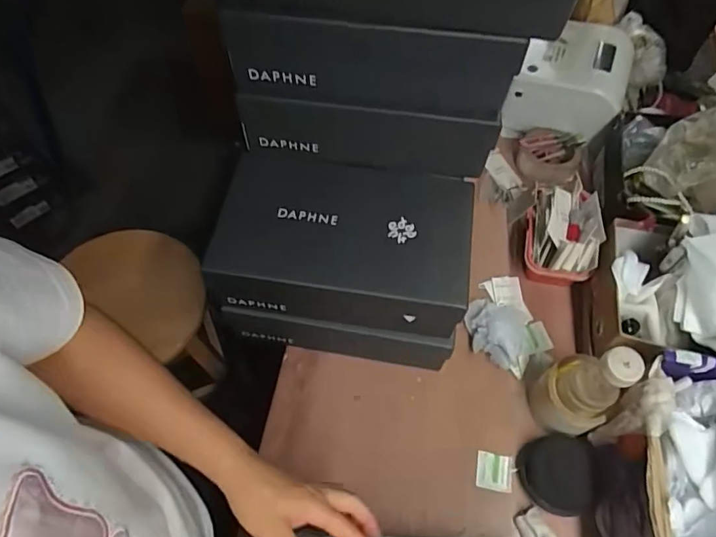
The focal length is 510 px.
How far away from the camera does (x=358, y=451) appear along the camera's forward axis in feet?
2.181

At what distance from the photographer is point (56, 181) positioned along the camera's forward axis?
51.75 inches

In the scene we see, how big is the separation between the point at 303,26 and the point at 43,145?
3.549 ft

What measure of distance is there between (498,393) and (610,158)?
0.470 m

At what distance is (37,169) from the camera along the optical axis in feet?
4.192

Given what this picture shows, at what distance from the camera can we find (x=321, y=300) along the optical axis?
0.618 m

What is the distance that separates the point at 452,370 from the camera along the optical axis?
701 mm

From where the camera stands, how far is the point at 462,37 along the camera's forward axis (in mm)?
494

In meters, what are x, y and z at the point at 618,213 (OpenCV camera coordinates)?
(0.383, -0.080, 0.737)

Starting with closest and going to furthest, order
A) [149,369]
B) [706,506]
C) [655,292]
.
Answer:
[149,369] < [706,506] < [655,292]

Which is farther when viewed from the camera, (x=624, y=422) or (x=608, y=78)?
(x=608, y=78)

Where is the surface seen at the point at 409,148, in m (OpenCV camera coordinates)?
(0.063, -0.144, 0.613)

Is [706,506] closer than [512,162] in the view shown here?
Yes

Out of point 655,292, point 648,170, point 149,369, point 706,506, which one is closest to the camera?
point 149,369

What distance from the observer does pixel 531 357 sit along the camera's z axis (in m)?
0.723

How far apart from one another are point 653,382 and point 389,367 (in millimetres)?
323

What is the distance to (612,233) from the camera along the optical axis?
71.5 cm

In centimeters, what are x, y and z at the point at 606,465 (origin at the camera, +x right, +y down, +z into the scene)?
(31.1, 24.6, 61.9)

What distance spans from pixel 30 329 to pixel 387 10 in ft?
1.275

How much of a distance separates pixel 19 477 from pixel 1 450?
16 millimetres

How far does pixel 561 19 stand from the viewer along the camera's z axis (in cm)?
47.4

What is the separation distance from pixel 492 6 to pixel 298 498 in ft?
1.542

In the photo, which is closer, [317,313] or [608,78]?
[317,313]
